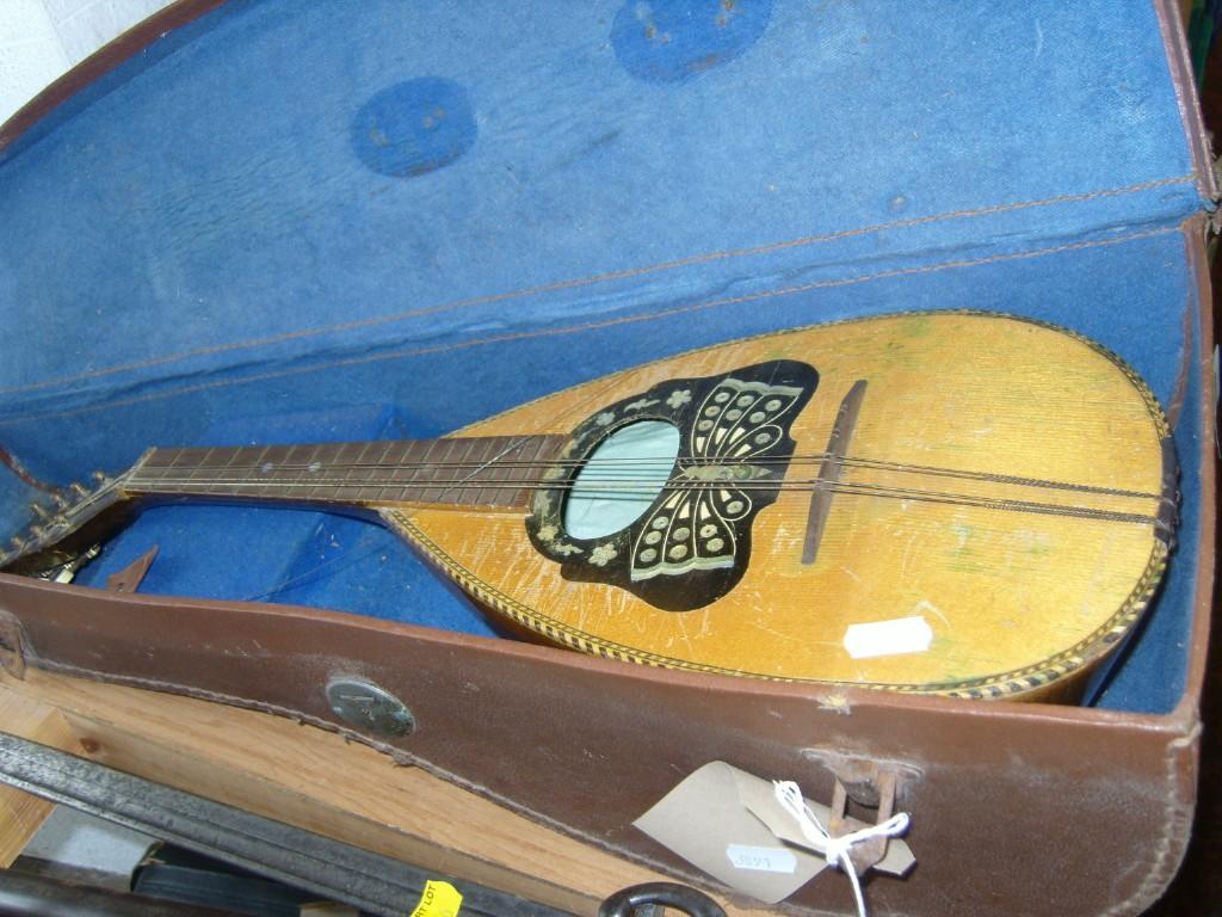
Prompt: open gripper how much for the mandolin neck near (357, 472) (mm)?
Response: 32 mm.

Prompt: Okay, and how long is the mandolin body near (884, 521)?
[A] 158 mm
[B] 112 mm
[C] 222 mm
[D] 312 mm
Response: D

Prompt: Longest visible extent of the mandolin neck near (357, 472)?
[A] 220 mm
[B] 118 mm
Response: A

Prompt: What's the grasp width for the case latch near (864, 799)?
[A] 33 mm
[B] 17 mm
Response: A

